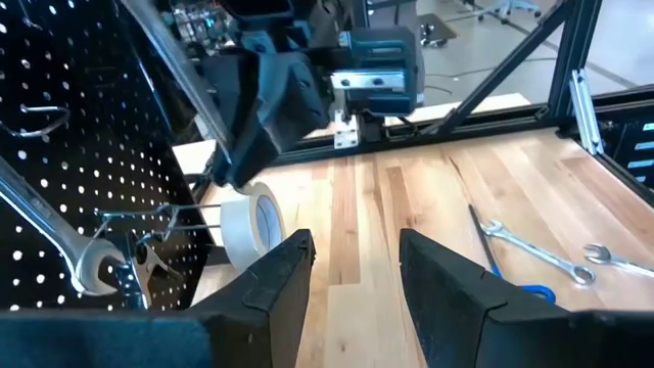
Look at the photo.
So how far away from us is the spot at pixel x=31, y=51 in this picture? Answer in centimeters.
Along the camera's viewing axis, the spot at pixel x=31, y=51 is 25.7 centimeters out.
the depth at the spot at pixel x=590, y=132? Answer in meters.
The spot at pixel x=590, y=132 sits 0.568 meters from the camera.
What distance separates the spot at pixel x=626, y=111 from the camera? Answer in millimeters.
In this image, the depth of the spot at pixel x=626, y=111 is roughly 611 millimeters.
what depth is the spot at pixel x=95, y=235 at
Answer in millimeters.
The depth of the spot at pixel x=95, y=235 is 300 millimeters.
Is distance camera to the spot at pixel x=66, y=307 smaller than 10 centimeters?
No
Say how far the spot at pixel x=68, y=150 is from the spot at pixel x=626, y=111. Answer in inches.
Measured point to point, the spot at pixel x=68, y=150 and the spot at pixel x=626, y=111 are 33.6 inches apart.
